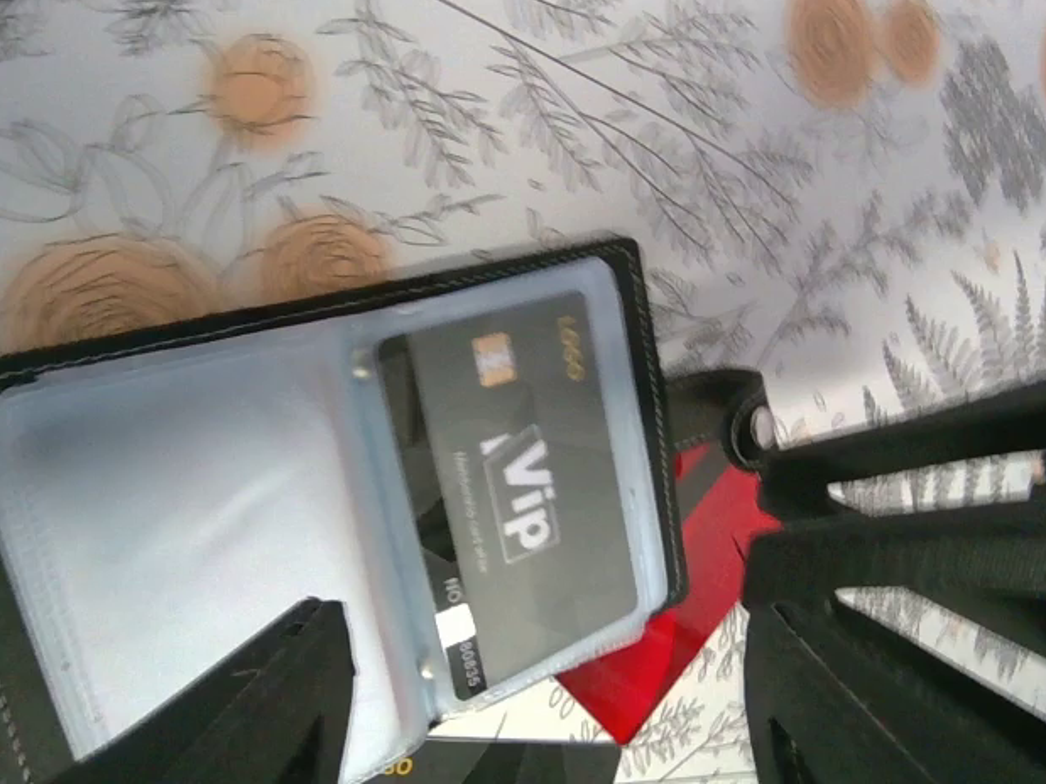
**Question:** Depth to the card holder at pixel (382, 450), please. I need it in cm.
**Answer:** Around 15.2 centimeters

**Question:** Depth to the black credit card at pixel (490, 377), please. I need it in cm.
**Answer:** Around 16.5 centimeters

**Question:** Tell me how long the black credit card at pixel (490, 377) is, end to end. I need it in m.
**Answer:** Around 0.084 meters

